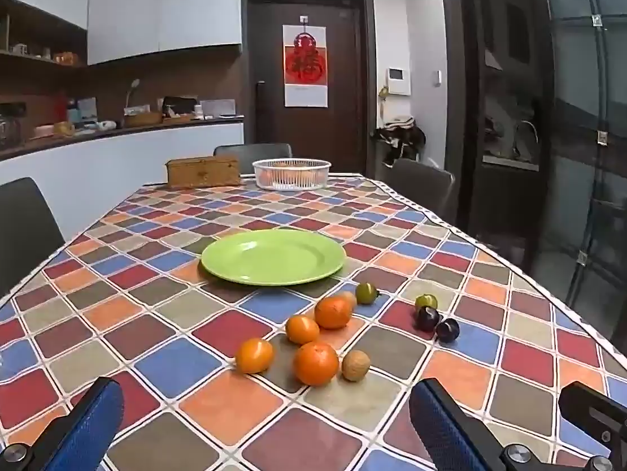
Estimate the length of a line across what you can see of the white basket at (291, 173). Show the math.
Actual size: about 23.8 cm
Opposite edges: (254, 174), (328, 174)
Size in the image = 328 - 254 = 74 px
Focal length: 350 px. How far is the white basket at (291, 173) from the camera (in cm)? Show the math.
Depth = focal length * actual size / size in the image = 350 * 23.8 / 74 = 112.6 cm
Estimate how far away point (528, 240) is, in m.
1.313
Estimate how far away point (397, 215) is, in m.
0.797
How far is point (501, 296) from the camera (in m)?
0.425
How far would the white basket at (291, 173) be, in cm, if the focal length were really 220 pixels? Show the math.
Depth = focal length * actual size / size in the image = 220 * 23.8 / 74 = 70.8 cm
